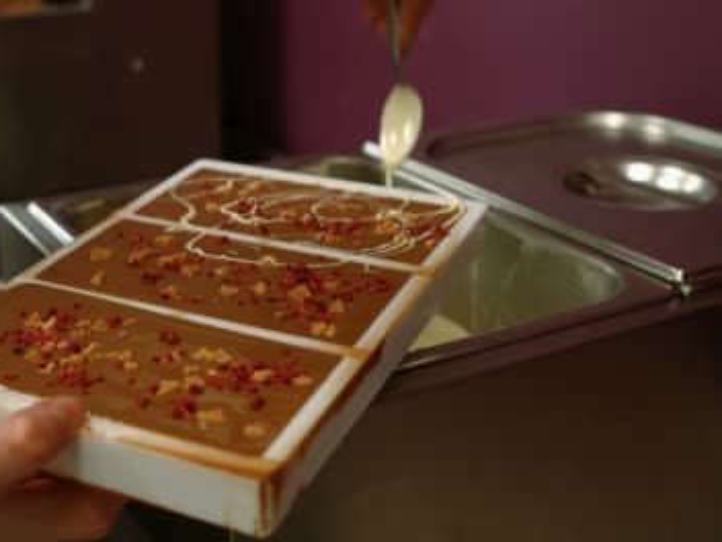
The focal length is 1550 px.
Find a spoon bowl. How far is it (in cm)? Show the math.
Pixel: (400, 124)
Opposite edges: (390, 169), (407, 85)
Size in the image = sqrt((407 - 390)^2 + (169 - 85)^2) = 86 px
Actual size ≈ 5.6 cm
Distance = focal length * actual size / size in the image = 1550 * 5.6 / 86 = 100.9 cm
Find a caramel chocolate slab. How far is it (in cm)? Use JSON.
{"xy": [130, 366], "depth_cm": 69.8}
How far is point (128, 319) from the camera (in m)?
0.744
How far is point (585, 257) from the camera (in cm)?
89.9
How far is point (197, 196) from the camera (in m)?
0.914
